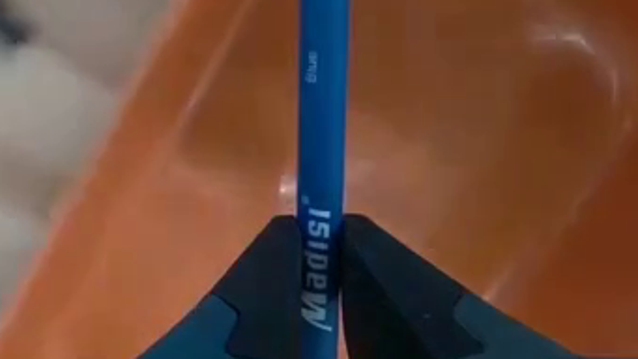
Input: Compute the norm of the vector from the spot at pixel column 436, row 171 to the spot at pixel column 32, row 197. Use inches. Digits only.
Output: 4.6
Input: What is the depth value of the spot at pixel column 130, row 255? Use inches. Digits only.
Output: 6.9
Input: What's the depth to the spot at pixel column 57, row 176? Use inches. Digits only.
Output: 6.5
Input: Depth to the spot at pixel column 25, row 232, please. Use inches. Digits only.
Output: 6.7
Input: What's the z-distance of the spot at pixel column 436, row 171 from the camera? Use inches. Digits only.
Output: 7.2
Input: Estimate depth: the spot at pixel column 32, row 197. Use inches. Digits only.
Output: 6.6
